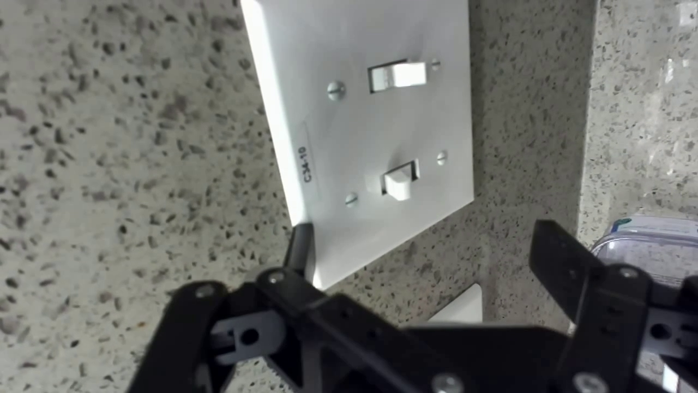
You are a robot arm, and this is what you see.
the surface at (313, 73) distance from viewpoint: 0.143 metres
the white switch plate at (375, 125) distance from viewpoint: 0.168 metres
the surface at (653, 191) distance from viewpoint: 0.295 metres
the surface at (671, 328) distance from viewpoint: 0.112 metres
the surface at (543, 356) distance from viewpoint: 0.087 metres
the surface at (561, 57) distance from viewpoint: 0.265 metres
